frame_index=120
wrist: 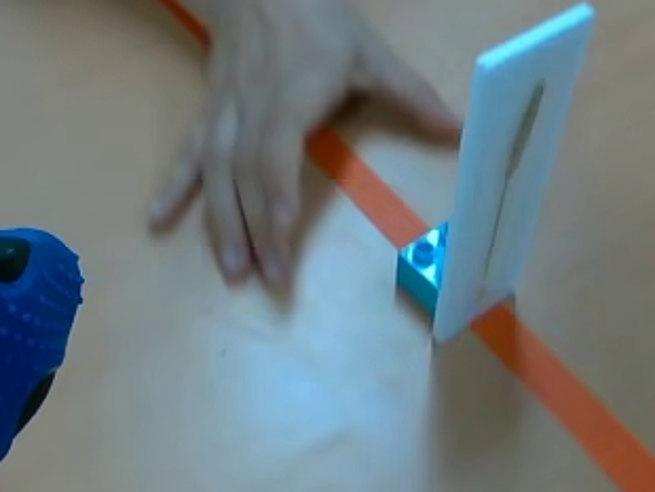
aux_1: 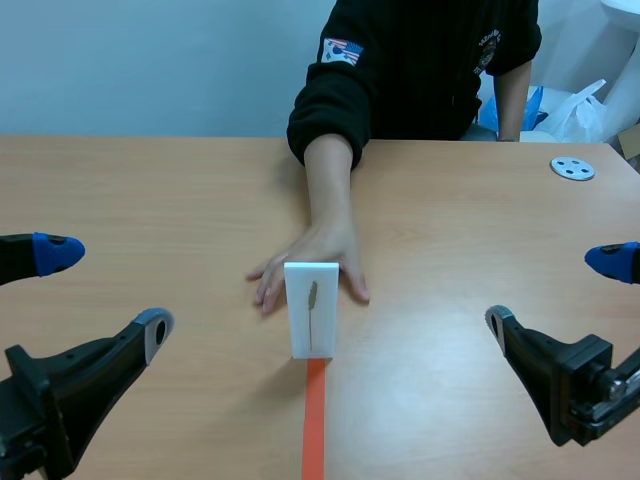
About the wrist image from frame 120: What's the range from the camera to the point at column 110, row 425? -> 31.8 cm.
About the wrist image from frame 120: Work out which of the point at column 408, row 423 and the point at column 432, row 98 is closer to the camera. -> The point at column 408, row 423.
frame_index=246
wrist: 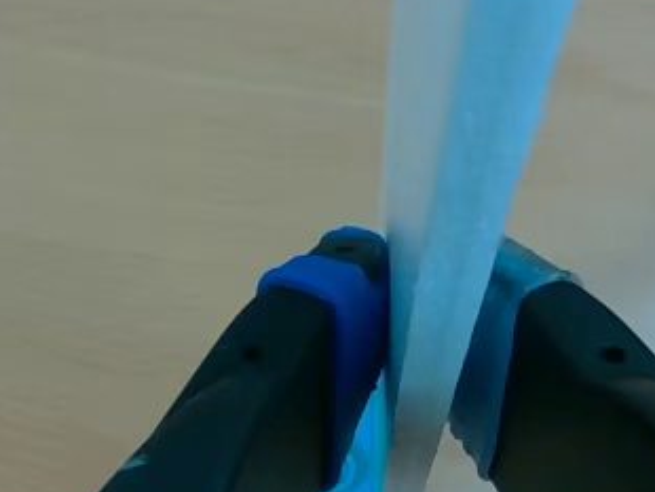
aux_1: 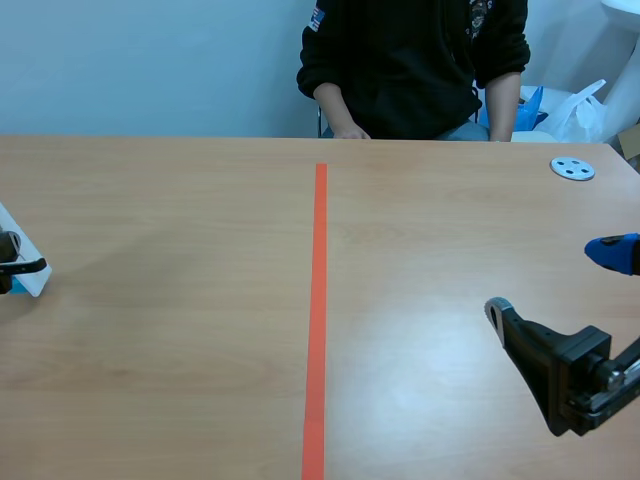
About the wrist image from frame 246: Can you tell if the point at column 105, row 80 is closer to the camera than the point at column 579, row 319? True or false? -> False.
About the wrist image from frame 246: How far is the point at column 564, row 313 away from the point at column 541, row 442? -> 1.5 cm.
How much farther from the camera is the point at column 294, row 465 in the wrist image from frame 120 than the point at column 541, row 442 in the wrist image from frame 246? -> 21.3 cm.
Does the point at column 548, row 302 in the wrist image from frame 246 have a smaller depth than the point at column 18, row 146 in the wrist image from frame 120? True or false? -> True.
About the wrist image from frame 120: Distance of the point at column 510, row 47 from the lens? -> 23.1 cm.
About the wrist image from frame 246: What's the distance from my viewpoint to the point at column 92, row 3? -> 26.9 cm.
